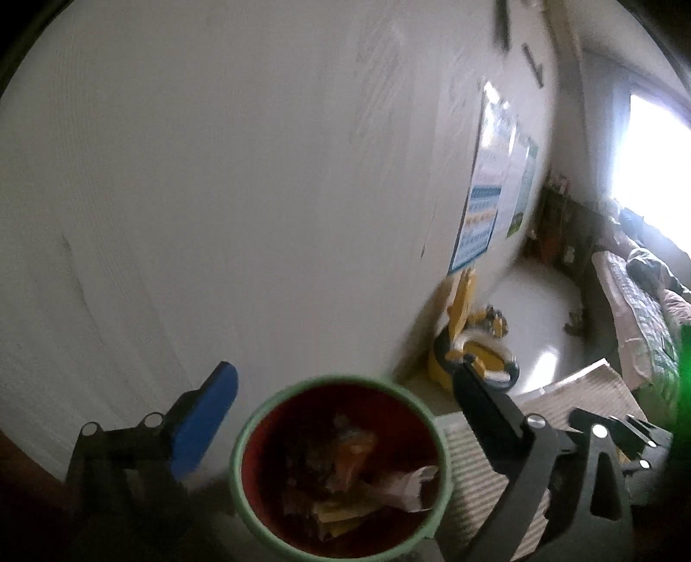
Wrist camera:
bin in frame ... yes
pixel of the white wall ... column 216, row 173
